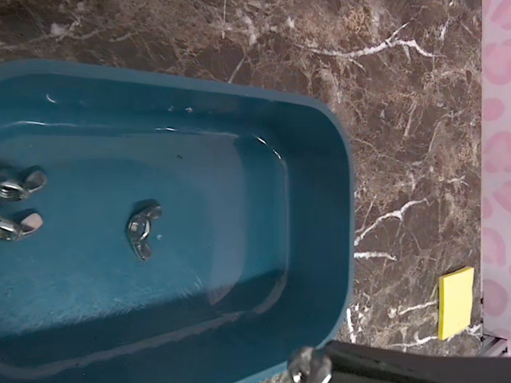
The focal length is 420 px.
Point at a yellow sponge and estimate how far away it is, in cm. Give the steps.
Position in the image: (455, 290)
Edge pixels: (456, 270), (456, 333)
Size in the image = 333 - 270 = 63 px
Physical size: about 8.1 cm
Depth = focal length * physical size / size in the image = 420 * 8.1 / 63 = 54.0 cm
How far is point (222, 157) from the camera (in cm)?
30.6
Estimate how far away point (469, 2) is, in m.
0.535
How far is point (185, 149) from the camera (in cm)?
28.7
